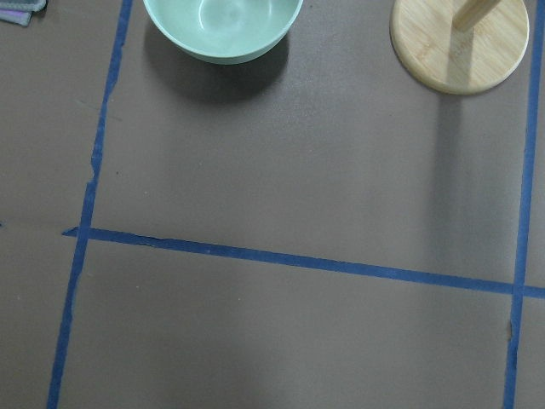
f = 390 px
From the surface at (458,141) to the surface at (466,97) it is 0.044 m.
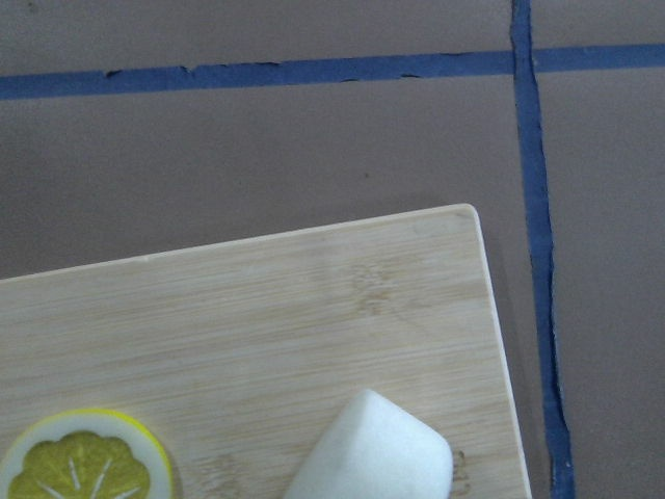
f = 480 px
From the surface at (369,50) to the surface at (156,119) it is 0.088 m.
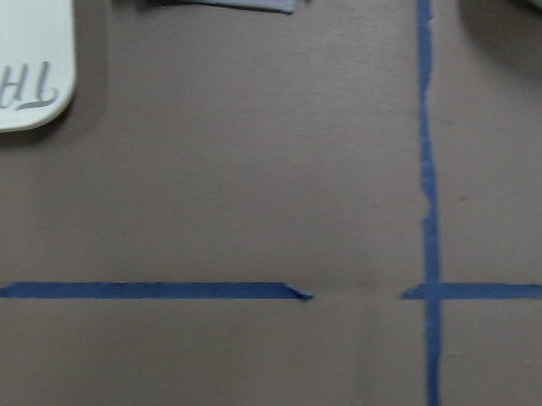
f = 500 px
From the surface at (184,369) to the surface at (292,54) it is 0.211 m.
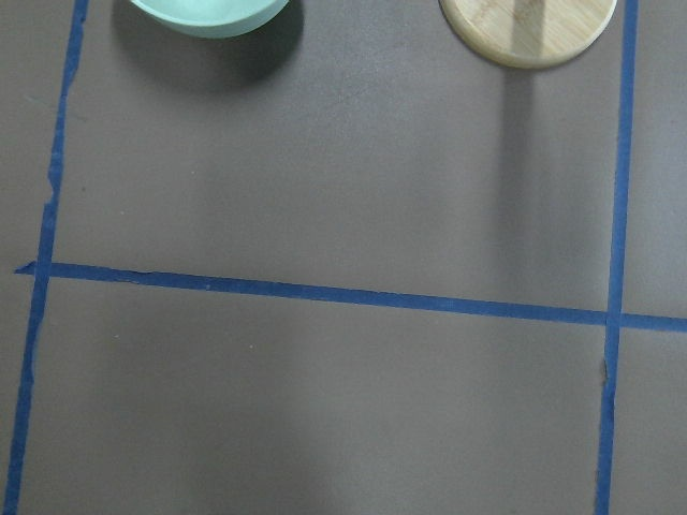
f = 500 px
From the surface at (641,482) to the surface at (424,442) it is 0.159 m.
